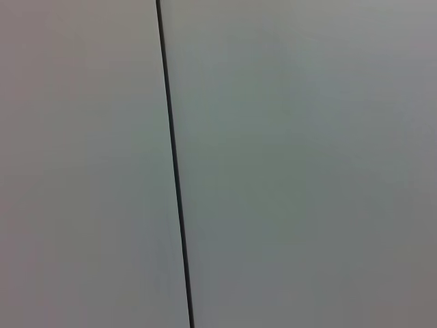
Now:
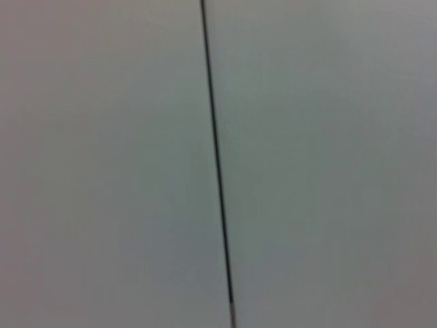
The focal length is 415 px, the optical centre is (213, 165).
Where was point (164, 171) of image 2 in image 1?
[127, 227]
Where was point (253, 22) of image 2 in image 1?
[217, 70]
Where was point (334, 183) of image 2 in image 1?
[303, 233]
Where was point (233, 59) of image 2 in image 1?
[198, 107]
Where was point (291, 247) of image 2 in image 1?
[263, 303]
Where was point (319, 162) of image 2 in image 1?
[287, 212]
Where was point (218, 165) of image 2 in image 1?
[185, 218]
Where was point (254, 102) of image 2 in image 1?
[220, 151]
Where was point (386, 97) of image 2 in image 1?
[350, 145]
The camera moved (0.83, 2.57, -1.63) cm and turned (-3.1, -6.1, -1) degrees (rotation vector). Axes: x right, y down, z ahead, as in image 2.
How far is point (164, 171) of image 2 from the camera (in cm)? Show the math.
In image 1: (127, 227)
Lens distortion: small
Corrected for the turn = (127, 227) rotated by (3.1, 6.1, 1) degrees = (172, 202)
Disparity in y = 202 - 171 = 31 px
Pixels from centre = 202 - 165 = 37 px
Depth = (focal length * move down - pixels from centre * move ahead) / disparity = (415 * 2.57 - 37 * (-1.63)) / 31 = (1066.55 - (-60.31)) / 31 = 1126.86 / 31 = 36.4 cm
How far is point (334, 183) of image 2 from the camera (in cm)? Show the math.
In image 1: (303, 233)
Lens distortion: small
Corrected for the turn = (303, 233) rotated by (3.1, 6.1, 1) degrees = (349, 214)
Disparity in y = 214 - 183 = 31 px
Pixels from centre = 214 - 165 = 49 px
Depth = (focal length * move down - pixels from centre * move ahead) / disparity = (415 * 2.57 - 49 * (-1.63)) / 31 = (1066.55 - (-79.87)) / 31 = 1146.42 / 31 = 37.0 cm
